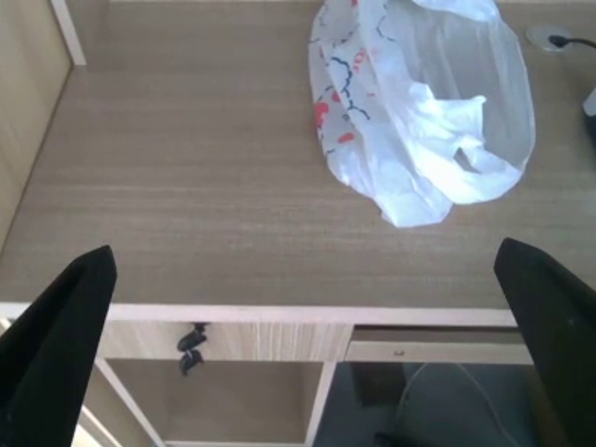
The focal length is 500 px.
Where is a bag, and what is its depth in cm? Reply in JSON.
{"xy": [383, 95], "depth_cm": 39.3}
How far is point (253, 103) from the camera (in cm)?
54.3
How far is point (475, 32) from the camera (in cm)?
54.1
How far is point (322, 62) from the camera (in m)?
0.532
